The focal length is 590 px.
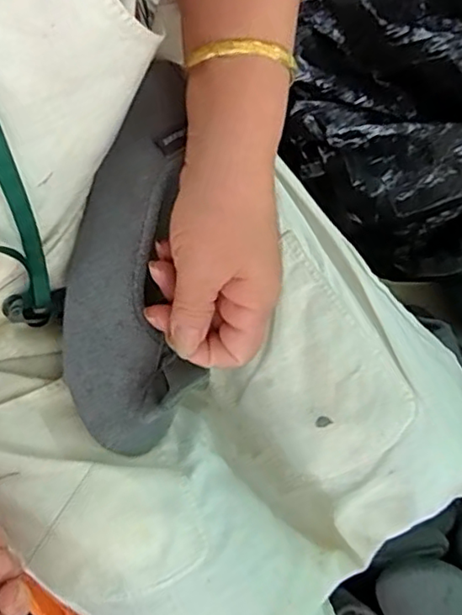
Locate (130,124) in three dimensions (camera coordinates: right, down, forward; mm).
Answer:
(-57, -103, 329)

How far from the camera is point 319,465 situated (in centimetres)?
41.2

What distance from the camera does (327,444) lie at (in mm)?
402

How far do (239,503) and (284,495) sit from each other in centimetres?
5.9

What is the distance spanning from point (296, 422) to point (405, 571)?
0.280 metres

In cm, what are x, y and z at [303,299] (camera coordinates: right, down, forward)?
(4.8, -0.5, 39.9)

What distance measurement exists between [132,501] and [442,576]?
0.362 meters

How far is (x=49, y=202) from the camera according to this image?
305mm

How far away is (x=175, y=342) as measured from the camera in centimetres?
33.2

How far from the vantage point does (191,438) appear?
41.5 cm

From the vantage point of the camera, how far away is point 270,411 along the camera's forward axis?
1.353ft

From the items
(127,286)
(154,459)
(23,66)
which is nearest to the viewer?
(23,66)

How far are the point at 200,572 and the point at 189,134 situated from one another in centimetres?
26.0

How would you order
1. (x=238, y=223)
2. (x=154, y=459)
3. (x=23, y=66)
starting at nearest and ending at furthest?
(x=23, y=66) < (x=238, y=223) < (x=154, y=459)

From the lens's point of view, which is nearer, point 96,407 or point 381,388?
point 96,407

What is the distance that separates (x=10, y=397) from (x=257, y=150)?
217 mm

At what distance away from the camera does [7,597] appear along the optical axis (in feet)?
1.037

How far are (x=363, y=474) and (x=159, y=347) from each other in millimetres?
167

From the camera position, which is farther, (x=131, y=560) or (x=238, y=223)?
(x=131, y=560)

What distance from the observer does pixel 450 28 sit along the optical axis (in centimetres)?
57.8

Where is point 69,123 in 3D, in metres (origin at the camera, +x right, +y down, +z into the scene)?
(-0.074, -0.085, 0.266)

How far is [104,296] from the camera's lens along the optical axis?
343mm
